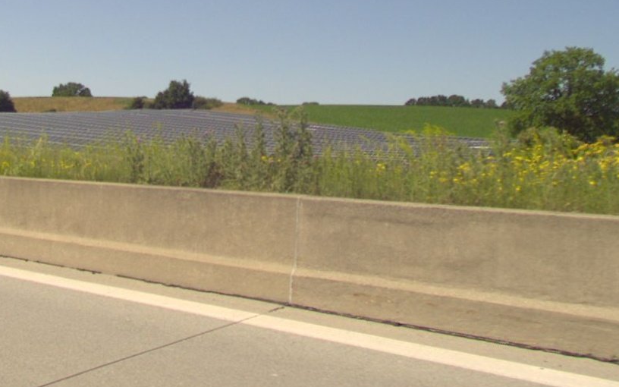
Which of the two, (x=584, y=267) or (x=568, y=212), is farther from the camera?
(x=568, y=212)

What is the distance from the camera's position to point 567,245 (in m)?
5.61

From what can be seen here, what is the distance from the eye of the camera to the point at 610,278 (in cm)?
548

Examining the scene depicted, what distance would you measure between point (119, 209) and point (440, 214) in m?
3.41

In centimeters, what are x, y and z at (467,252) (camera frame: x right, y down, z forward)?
(112, 40, 589)

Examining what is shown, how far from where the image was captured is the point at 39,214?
332 inches

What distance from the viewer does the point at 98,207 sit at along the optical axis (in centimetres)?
793

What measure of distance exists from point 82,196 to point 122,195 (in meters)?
0.62

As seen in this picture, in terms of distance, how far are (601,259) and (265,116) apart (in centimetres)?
502

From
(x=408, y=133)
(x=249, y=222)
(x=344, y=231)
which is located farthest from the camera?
(x=408, y=133)

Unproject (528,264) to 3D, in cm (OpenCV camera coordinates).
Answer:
(147, 46, 568)

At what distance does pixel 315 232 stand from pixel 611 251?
2.18 metres

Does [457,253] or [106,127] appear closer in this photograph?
[457,253]

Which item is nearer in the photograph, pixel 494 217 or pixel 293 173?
pixel 494 217

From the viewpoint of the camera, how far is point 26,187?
8559 mm

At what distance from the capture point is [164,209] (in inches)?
293

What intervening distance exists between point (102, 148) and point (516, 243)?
7027 mm

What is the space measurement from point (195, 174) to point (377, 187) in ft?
8.52

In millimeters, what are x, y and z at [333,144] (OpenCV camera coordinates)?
(237, -522, 8432)

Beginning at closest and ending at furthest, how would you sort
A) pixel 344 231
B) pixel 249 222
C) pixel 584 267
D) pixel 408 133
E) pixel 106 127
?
pixel 584 267 < pixel 344 231 < pixel 249 222 < pixel 408 133 < pixel 106 127

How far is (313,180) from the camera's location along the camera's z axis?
8.47 meters

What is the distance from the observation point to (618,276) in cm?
539

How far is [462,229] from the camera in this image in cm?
598
